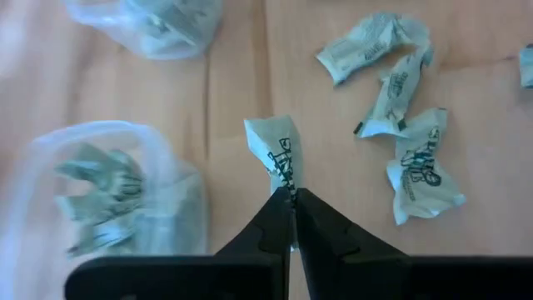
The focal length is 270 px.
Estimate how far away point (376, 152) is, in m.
0.13
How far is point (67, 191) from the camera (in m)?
0.18
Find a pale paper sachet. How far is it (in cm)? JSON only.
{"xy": [428, 194], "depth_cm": 11.5}
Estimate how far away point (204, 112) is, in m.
0.17
